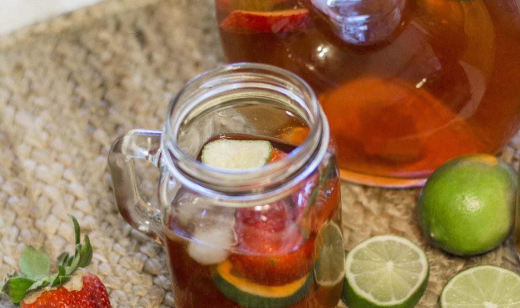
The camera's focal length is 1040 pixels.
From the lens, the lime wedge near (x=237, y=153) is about 52 cm away.
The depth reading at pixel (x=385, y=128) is 61 cm.
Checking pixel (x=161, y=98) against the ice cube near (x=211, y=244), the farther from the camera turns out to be pixel (x=161, y=98).
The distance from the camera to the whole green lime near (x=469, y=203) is 58 cm.
